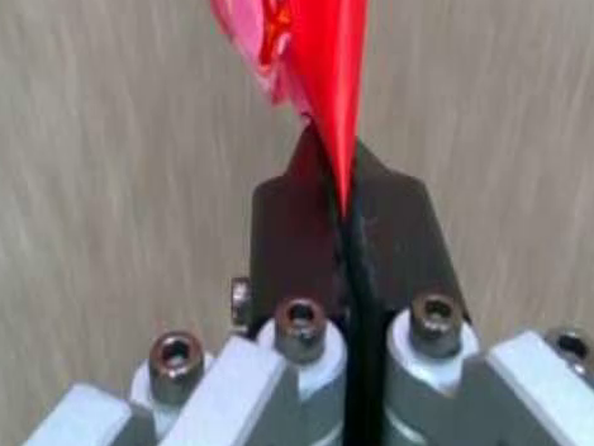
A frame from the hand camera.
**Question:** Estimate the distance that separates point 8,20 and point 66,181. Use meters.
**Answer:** ~0.078 meters.

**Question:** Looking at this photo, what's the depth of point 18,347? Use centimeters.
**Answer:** ~26.2 centimeters.

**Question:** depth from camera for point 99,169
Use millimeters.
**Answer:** ~267 millimeters.

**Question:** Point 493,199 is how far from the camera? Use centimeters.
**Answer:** ~21.8 centimeters.

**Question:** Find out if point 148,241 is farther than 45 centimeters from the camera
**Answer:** Nope.

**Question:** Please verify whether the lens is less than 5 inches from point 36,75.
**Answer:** Nope.

